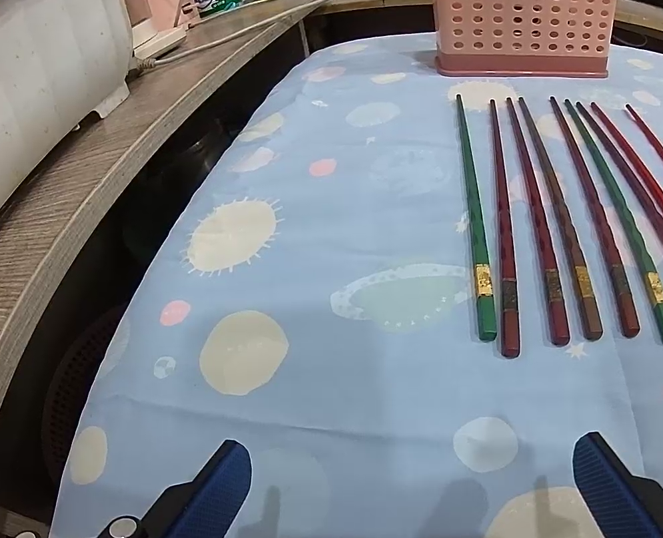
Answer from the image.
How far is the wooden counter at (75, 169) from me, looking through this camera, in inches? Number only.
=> 10.5
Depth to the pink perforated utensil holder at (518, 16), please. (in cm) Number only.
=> 30.3
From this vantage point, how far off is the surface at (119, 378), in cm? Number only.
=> 20.4
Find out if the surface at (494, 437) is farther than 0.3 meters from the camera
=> no
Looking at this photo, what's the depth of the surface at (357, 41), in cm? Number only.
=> 51.1
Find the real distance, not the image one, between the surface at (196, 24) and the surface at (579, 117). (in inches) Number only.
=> 24.6
